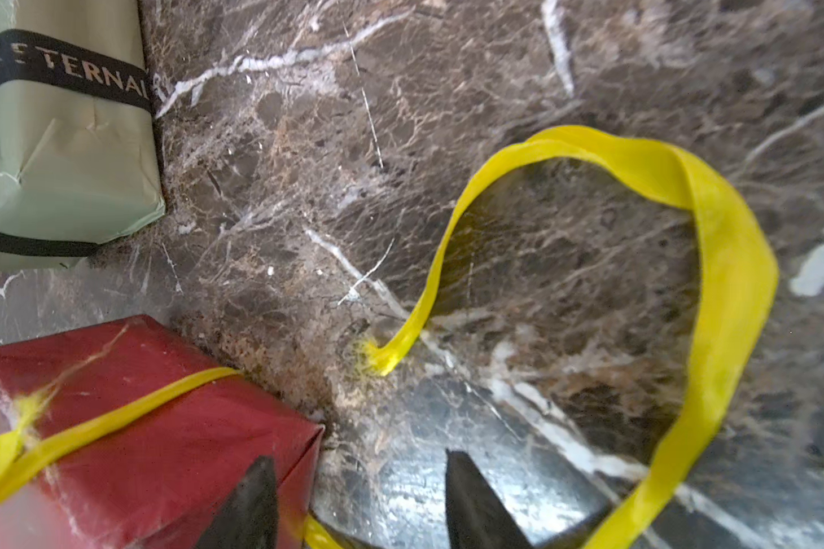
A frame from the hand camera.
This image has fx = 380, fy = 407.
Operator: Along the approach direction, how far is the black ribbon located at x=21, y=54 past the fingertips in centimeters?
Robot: 13.1cm
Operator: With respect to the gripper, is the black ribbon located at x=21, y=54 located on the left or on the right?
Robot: left
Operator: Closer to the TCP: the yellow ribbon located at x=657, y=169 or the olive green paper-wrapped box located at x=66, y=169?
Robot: the yellow ribbon
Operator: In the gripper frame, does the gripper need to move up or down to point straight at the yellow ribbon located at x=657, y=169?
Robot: up
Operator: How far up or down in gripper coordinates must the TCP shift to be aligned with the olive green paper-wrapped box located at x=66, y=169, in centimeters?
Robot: up: 4.3cm
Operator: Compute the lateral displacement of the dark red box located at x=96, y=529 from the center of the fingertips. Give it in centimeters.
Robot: left: 6.9cm
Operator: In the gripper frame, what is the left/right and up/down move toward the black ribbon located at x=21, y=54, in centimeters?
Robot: left: 15.8cm, up: 8.8cm
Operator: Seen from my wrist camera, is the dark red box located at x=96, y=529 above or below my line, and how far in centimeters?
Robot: down: 1.6cm
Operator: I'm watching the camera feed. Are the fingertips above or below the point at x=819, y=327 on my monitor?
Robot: below
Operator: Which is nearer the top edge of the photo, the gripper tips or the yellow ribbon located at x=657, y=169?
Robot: the yellow ribbon located at x=657, y=169
